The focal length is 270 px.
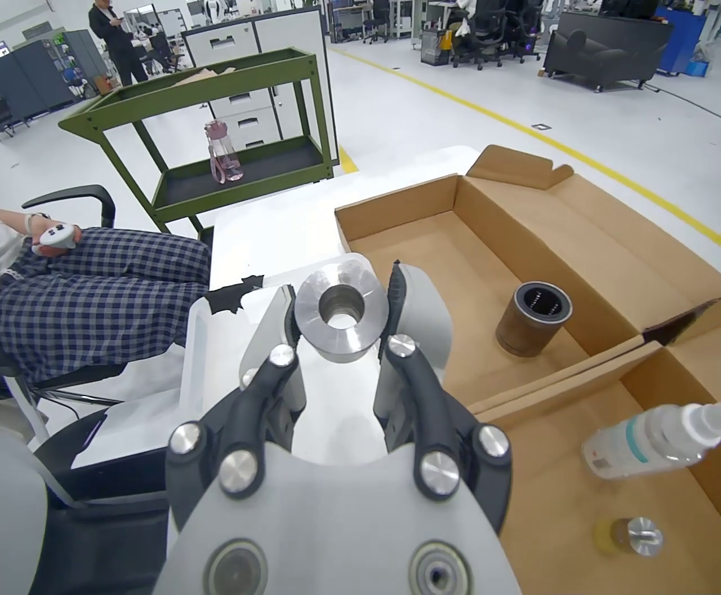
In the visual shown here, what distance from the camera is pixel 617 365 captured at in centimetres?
20.8

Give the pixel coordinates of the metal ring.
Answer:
(338, 341)

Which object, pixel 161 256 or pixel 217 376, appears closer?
pixel 217 376

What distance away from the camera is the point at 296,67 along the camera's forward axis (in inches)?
28.69

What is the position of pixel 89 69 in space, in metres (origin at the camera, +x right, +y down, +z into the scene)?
(-4.280, -3.556, 3.907)

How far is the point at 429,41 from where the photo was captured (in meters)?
3.66

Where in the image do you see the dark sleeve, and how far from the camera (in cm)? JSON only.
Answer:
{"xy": [533, 327], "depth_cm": 24.9}

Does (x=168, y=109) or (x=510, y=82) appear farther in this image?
(x=510, y=82)

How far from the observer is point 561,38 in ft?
8.38

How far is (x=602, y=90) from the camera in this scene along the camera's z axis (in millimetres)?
2524

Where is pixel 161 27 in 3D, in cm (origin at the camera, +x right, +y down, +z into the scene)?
(-334.8, -457.7, 429.8)

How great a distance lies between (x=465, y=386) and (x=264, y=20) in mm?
1954

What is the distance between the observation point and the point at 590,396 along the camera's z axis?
0.25m

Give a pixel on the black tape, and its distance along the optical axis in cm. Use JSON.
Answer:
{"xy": [231, 296], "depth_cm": 29.1}

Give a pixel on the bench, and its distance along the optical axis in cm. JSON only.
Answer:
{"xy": [264, 231], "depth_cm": 51.1}

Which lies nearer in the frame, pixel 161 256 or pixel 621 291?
pixel 621 291

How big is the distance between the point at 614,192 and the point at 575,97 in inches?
73.13

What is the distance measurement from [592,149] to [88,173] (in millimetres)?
4365

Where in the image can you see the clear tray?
(195, 350)

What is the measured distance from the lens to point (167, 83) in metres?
0.86

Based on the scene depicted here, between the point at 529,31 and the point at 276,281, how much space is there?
5079mm

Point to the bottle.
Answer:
(647, 443)

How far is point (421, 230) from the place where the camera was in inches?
17.55
